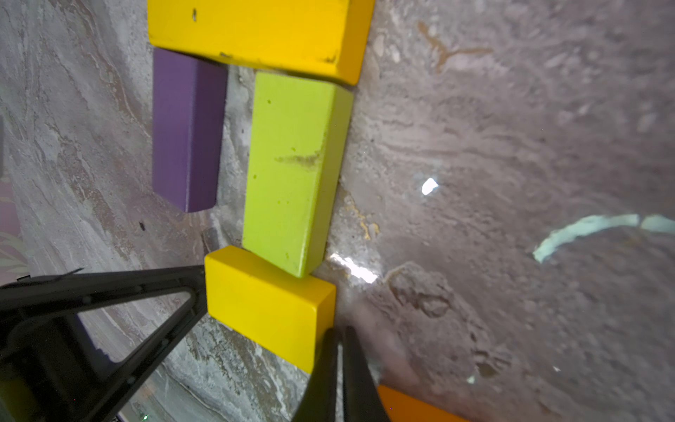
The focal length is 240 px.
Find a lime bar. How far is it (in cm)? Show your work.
Location: (301, 109)
Endpoints: (277, 266), (306, 79)
Span in the image = sqrt((306 - 277)**2 + (266 - 79)**2) = 189 px
Actual span ~ 5.9 cm
Distance = focal length * actual span / span in the image = 240 * 5.9 / 189 = 7.5 cm
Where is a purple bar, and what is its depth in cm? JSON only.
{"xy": [191, 81], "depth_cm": 9.0}
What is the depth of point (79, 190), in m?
0.20
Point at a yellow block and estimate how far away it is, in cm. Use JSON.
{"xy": [277, 308], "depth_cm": 9.1}
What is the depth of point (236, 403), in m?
0.14
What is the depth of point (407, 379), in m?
0.09
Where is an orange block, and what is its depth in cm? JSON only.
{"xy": [404, 408], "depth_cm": 8.5}
